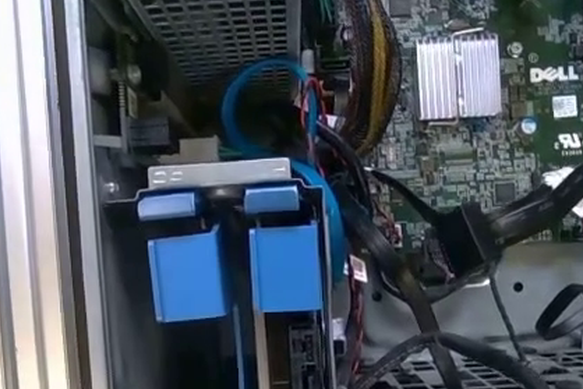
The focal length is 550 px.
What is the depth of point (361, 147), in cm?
24.0
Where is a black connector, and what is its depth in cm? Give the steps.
Position in the image: (467, 239)
Edge pixels: (454, 209), (480, 268)
Size in the image = sqrt((480 - 454)^2 + (268 - 209)^2) = 64 px
Physical size: about 3.4 cm
Depth = focal length * physical size / size in the image = 550 * 3.4 / 64 = 29.2 cm
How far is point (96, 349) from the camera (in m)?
0.16
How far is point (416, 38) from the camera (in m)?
0.30
